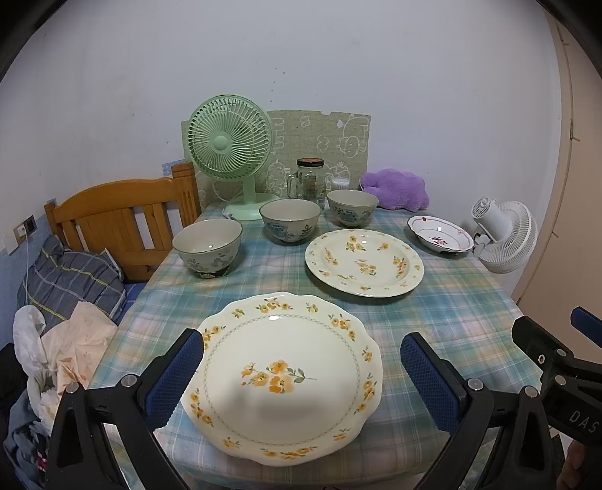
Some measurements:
[request] What depth does the camera see the surface at <329, 371> at in centimetres? A rough figure will do.
[reply] Approximately 23 cm
[request] Which object, the wooden chair located at <119, 213> or the round yellow-flowered plate located at <364, 263>, has more distance to the camera?
[reply] The wooden chair
[request] How far into the scene is the surface at <368, 177>, counting from the camera in centimetres? A rough figure will do.
[reply] Approximately 68 cm
[request] depth check: the green fan located at <229, 137> vs the purple plush located at <395, 188>, which is farther
[reply] The purple plush
[request] Who's farther from the camera here, the surface at <424, 130> or the surface at <164, 309>?
[reply] The surface at <424, 130>
[request] which one closer to camera, the surface at <419, 180> or the surface at <211, 369>?
[reply] The surface at <211, 369>
[request] Tell me the distance between the camera and the surface at <427, 101>. Measure in centimetres. A rough figure will do.
[reply] Approximately 58 cm
